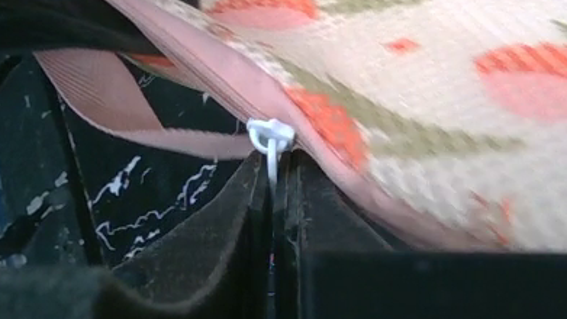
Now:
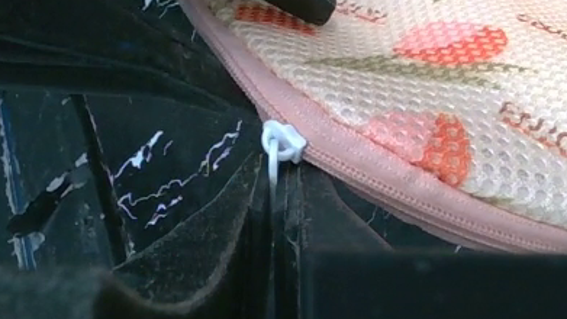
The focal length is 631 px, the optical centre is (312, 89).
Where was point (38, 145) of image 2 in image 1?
[19, 159]
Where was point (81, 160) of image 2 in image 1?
[61, 179]
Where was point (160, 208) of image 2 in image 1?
[137, 240]
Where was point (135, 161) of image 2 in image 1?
[113, 187]
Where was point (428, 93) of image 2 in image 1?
hidden
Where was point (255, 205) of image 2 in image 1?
on the gripper
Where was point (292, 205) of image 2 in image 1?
on the gripper
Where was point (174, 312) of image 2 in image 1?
on the gripper
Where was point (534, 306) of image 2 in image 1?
on the gripper
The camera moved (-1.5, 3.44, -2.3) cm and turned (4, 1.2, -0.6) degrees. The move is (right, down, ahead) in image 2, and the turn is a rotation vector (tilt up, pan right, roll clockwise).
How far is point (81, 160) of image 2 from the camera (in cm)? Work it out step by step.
Same point in image 1: (61, 179)
Lens distortion: small
Corrected for the turn = (61, 179) rotated by (-4, -1.2, 0.6) degrees = (41, 223)
Parallax in y = 223 − 160 = 63 px
Pixels from centre = 223 − 89 = 134 px
Depth = (focal length × move down − pixels from centre × move ahead) ÷ parallax = (631 × 3.44 − 134 × (-2.3)) ÷ 63 = (2170.64 − (-308.2)) ÷ 63 = 2478.84 ÷ 63 = 39.3 cm
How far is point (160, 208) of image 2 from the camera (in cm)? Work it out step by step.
Same point in image 1: (137, 240)
Lens distortion: small
Corrected for the turn = (137, 240) rotated by (-4, -1.2, 0.6) degrees = (117, 287)
Parallax in y = 287 − 208 = 79 px
Pixels from centre = 287 − 89 = 198 px
Depth = (focal length × move down − pixels from centre × move ahead) ÷ parallax = (631 × 3.44 − 198 × (-2.3)) ÷ 79 = (2170.64 − (-455.4)) ÷ 79 = 2626.04 ÷ 79 = 33.2 cm
